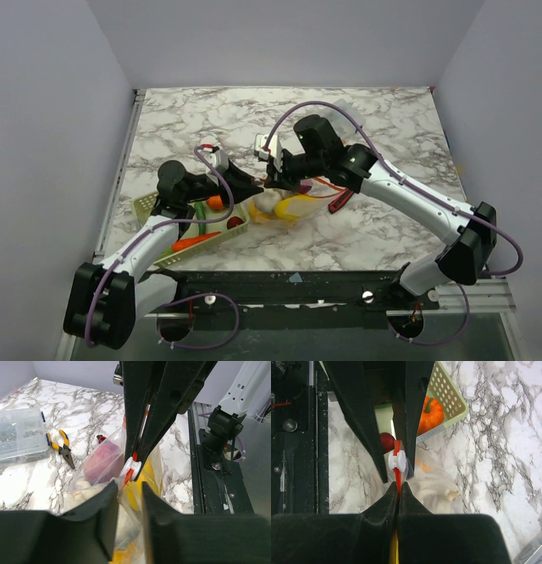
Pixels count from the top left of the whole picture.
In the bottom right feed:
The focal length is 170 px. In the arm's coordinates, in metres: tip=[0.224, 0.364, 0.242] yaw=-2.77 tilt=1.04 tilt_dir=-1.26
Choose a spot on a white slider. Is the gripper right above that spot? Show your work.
White slider: at (397, 460)
Spot straight below the gripper: (395, 489)
Error right in the image ~ -0.003 m
Error up in the image ~ 0.016 m
Image right, in the arm's axes = (cos(yaw), sin(yaw)) = (cos(-2.77), sin(-2.77)) = (-0.932, -0.363)
Image up, in the arm's axes = (-sin(yaw), cos(yaw)) = (0.363, -0.932)
Move = error right * image right + error up * image up = -0.003 * (-0.932, -0.363) + 0.016 * (0.363, -0.932) = (0.009, -0.014) m
New position = tip + move = (0.224, 0.364) + (0.009, -0.014) = (0.233, 0.350) m
Distance to move = sqrt(0.009**2 + (-0.014)**2) = 0.017 m
Lined up (within 0.02 m)? 0.017 < 0.02, so yes
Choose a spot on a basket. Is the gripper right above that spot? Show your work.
Basket: at (451, 397)
Spot straight below the gripper: (395, 489)
Error right in the image ~ 0.112 m
Error up in the image ~ 0.184 m
Image right, in the arm's axes = (cos(yaw), sin(yaw)) = (cos(-2.77), sin(-2.77)) = (-0.932, -0.363)
Image up, in the arm's axes = (-sin(yaw), cos(yaw)) = (0.363, -0.932)
Move = error right * image right + error up * image up = 0.112 * (-0.932, -0.363) + 0.184 * (0.363, -0.932) = (-0.038, -0.212) m
New position = tip + move = (0.224, 0.364) + (-0.038, -0.212) = (0.186, 0.152) m
Distance to move = sqrt((-0.038)**2 + (-0.212)**2) = 0.215 m
Lined up (within 0.02 m)? 0.215 >= 0.02, so no
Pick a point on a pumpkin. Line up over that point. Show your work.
Pumpkin: at (431, 414)
Spot straight below the gripper: (395, 489)
Error right in the image ~ 0.072 m
Error up in the image ~ 0.151 m
Image right, in the arm's axes = (cos(yaw), sin(yaw)) = (cos(-2.77), sin(-2.77)) = (-0.932, -0.363)
Image up, in the arm's axes = (-sin(yaw), cos(yaw)) = (0.363, -0.932)
Move = error right * image right + error up * image up = 0.072 * (-0.932, -0.363) + 0.151 * (0.363, -0.932) = (-0.012, -0.167) m
New position = tip + move = (0.224, 0.364) + (-0.012, -0.167) = (0.212, 0.197) m
Distance to move = sqrt((-0.012)**2 + (-0.167)**2) = 0.167 m
Lined up already (within 0.02 m)? 0.167 >= 0.02, so no
